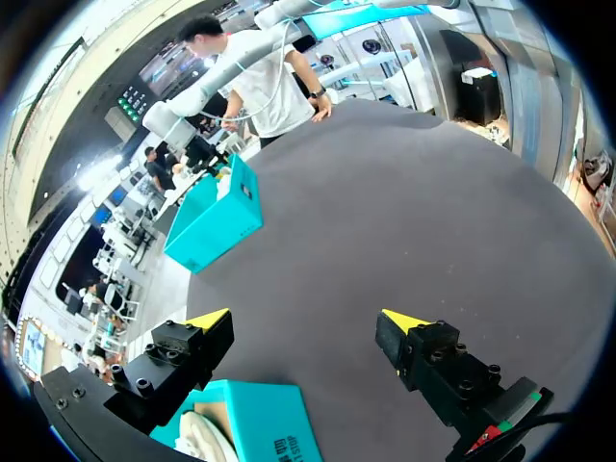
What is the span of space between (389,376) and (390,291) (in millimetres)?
129

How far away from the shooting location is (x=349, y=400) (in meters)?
0.21

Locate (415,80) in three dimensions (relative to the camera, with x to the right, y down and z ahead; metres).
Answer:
(1.031, -1.469, 1.291)

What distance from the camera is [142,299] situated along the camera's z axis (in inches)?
113.32

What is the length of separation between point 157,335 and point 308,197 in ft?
1.61

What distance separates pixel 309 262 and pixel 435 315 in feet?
0.82

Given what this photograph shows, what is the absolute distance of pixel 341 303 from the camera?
1.016ft

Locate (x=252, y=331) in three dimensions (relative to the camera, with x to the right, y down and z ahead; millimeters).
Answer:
(-105, 188, 359)

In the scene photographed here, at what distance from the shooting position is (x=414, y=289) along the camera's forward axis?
0.856ft

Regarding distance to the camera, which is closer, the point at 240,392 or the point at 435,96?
the point at 240,392

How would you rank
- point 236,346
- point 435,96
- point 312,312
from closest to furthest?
point 312,312
point 236,346
point 435,96

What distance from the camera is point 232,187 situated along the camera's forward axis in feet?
1.64

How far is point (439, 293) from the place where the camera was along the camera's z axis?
0.24m

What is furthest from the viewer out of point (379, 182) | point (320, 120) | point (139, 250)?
point (139, 250)

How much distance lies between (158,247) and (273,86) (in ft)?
15.30

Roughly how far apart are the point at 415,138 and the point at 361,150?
165 mm

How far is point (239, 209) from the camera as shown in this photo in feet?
1.64

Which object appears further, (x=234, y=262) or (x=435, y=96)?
(x=435, y=96)

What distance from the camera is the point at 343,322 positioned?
0.945 feet

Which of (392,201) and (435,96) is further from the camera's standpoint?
(435,96)

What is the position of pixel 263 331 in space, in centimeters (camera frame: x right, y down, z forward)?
(-8.1, 18.0, 34.8)

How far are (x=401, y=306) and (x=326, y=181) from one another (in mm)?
377

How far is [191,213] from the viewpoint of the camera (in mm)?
740
